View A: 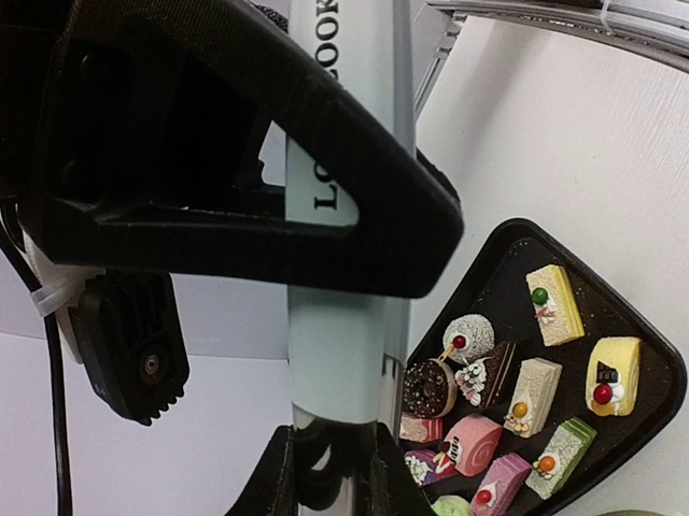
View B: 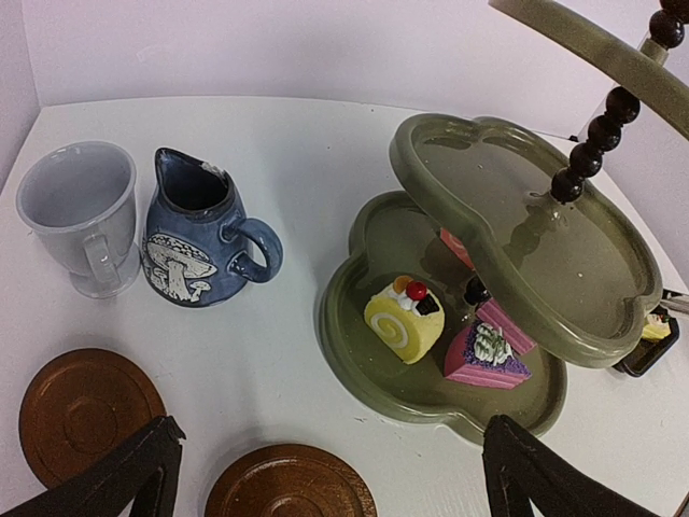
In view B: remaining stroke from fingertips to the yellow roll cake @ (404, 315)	0.153 metres.
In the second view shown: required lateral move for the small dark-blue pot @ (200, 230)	Left.
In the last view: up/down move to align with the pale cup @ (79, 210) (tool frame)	Up by 0.015 metres.
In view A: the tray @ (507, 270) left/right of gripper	Right.
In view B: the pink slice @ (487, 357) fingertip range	0.212 metres.
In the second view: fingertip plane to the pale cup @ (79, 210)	0.166 metres.
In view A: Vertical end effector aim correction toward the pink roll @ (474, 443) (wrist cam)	Down.
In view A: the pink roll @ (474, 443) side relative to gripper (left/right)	Right.
